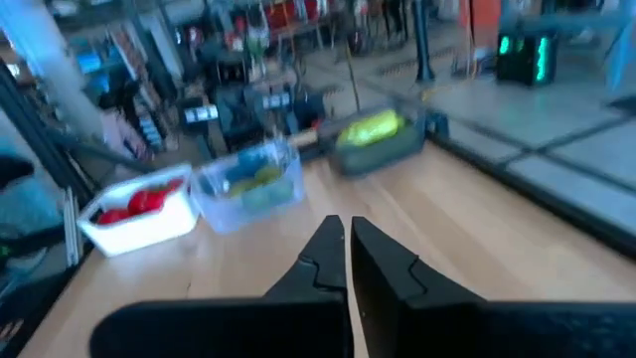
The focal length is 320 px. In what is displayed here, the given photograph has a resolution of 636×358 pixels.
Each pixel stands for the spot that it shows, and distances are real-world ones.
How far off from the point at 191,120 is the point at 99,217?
289mm

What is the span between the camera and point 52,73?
4.199 metres

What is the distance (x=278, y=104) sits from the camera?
1.873 ft

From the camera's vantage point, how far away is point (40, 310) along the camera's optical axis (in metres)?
0.493

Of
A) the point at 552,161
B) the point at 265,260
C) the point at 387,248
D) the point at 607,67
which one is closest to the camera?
the point at 387,248

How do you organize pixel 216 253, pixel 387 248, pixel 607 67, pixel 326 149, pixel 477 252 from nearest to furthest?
pixel 387 248 < pixel 477 252 < pixel 216 253 < pixel 326 149 < pixel 607 67

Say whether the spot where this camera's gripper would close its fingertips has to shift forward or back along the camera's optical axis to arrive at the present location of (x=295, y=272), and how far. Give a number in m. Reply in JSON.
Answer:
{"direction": "back", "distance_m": 0.041}

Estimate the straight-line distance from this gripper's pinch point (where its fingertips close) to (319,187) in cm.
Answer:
50.9

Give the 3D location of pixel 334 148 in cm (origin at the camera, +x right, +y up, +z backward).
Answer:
(3.1, 5.8, -61.0)

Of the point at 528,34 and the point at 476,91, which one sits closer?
the point at 528,34

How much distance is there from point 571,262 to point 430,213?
17.0 centimetres

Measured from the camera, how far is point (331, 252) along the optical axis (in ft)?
0.256

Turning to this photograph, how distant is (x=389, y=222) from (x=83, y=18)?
17.479 feet

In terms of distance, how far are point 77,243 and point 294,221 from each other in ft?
1.459

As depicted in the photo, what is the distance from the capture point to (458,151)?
577 millimetres

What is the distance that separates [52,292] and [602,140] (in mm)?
2575

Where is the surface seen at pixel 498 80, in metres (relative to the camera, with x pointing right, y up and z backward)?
(1.812, 1.002, -3.244)

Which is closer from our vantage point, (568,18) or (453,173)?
(453,173)

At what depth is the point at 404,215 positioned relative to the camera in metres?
0.476

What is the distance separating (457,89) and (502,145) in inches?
55.28

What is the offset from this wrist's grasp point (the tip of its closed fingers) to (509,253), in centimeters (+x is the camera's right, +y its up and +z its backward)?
(20.6, -6.4, -25.7)

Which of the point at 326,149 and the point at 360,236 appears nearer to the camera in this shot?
the point at 360,236

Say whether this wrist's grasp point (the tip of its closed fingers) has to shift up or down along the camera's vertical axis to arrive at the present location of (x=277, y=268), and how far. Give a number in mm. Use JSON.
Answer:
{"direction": "down", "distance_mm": 102}

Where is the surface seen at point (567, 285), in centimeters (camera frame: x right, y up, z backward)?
(24.3, -10.3, -31.3)

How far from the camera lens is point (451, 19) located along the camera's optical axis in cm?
550.6

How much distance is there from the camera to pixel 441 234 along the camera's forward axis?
420 millimetres

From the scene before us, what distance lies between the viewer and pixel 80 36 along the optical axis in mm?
4233
